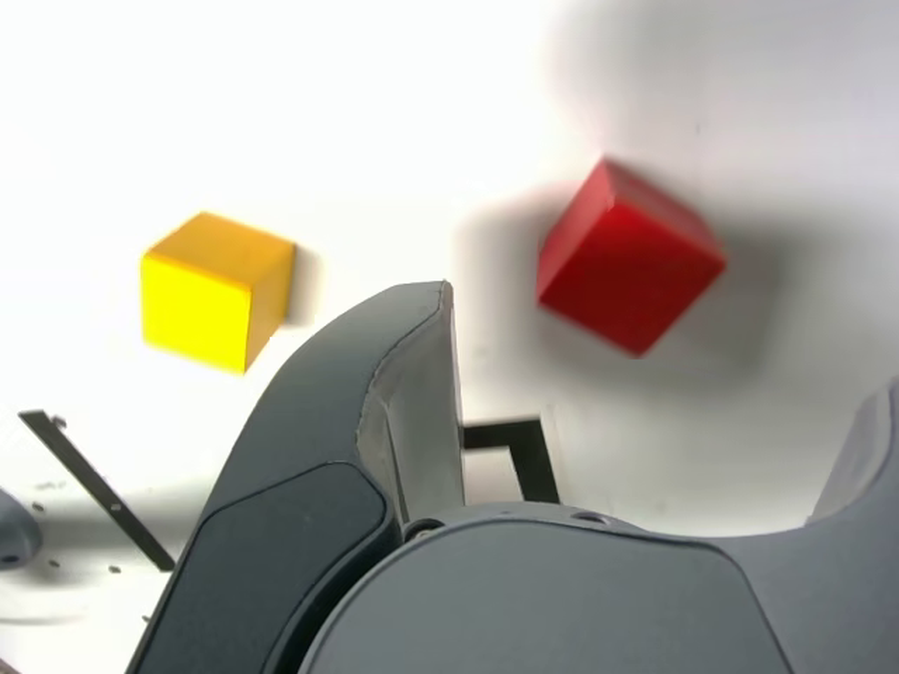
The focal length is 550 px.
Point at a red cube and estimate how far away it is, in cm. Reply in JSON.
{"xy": [628, 256], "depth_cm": 15.7}
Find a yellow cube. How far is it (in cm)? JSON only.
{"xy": [215, 287], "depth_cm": 18.5}
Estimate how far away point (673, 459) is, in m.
0.249
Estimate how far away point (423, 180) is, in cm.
19.4
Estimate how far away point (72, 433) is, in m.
0.309
